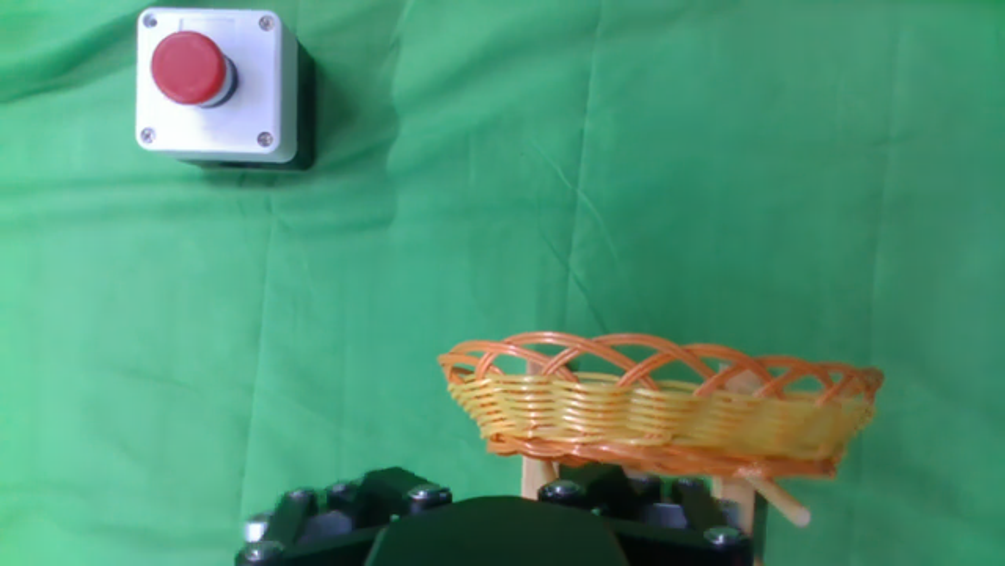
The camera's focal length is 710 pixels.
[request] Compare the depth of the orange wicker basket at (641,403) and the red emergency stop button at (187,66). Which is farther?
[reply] red emergency stop button
